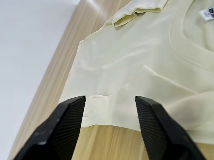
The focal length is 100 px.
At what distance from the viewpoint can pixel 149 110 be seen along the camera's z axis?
69mm

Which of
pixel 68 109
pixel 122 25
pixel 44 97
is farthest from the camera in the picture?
pixel 44 97

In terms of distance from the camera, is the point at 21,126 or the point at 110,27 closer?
the point at 110,27

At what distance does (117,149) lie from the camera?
0.156 m

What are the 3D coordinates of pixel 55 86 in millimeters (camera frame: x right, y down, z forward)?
(-234, 1, 445)

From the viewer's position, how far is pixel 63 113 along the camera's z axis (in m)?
0.064

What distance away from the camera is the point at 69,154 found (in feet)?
0.228

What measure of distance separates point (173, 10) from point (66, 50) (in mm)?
477

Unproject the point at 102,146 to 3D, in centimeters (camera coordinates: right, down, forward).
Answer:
(-1.1, 10.5, 17.7)

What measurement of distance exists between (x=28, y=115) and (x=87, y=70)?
456 mm

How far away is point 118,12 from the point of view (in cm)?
27.1

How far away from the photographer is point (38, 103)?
491 mm

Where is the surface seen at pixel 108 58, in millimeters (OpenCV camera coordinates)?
(-1, -71, 261)

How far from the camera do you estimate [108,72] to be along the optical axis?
239mm

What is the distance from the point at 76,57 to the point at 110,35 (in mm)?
179

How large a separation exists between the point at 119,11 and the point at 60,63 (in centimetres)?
37.0

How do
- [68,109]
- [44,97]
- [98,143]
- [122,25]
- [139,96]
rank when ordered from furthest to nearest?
[44,97] → [122,25] → [98,143] → [139,96] → [68,109]

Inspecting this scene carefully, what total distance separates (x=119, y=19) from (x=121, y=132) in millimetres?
273

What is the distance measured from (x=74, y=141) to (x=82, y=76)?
25.5 cm

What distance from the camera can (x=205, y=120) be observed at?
11.1 centimetres

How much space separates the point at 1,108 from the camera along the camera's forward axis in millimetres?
485

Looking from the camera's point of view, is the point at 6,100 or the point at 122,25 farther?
the point at 6,100

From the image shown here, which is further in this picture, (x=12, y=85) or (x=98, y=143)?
(x=12, y=85)
